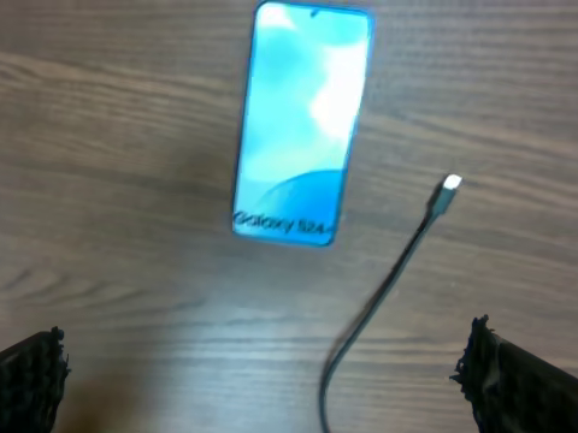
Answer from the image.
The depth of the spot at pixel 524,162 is 284 millimetres.
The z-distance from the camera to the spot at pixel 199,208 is 286 millimetres.
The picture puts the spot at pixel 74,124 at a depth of 268 millimetres.
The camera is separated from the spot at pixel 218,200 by 285 millimetres.
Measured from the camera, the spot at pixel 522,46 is 265 millimetres away.
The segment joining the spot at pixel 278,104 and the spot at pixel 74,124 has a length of 148 millimetres.
